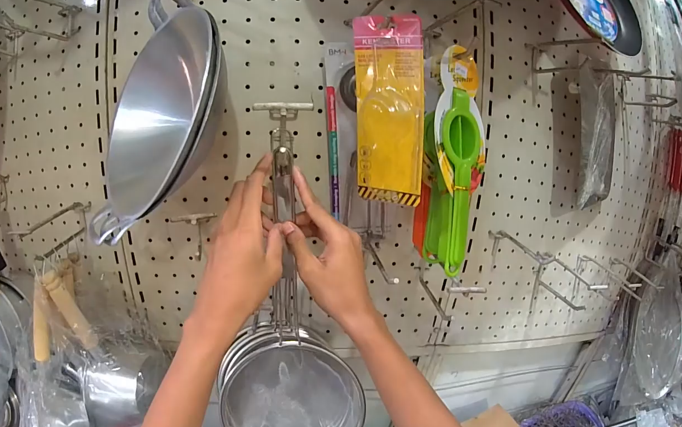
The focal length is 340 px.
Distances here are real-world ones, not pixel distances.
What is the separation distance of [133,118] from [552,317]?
79.1 cm

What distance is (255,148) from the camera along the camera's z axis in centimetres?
42.5

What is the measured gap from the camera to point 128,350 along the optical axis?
370 millimetres

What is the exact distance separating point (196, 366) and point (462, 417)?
0.737m

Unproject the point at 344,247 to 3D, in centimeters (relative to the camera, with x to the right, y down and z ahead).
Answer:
(0.3, 3.3, 33.3)

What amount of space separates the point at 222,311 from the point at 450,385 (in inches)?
23.68

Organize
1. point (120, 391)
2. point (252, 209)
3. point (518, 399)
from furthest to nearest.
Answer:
1. point (518, 399)
2. point (120, 391)
3. point (252, 209)

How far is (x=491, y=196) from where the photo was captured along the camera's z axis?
0.489 metres

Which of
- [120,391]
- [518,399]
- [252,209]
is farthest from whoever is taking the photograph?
[518,399]

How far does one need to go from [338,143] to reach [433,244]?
0.166 meters

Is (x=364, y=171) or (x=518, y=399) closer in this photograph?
(x=364, y=171)

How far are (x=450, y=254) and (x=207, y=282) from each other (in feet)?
0.804

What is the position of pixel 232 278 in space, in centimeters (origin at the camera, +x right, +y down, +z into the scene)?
(-9.0, 5.4, 27.2)

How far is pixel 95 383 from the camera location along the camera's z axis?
328 mm

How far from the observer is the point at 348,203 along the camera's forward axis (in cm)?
45.4

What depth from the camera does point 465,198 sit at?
13.47 inches

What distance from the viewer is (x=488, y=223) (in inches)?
19.83

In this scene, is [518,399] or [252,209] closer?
[252,209]

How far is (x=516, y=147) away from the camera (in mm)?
470

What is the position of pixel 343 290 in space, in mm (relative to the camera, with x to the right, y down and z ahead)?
(4, 74, 325)

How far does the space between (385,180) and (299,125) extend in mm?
156

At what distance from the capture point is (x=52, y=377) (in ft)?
0.976
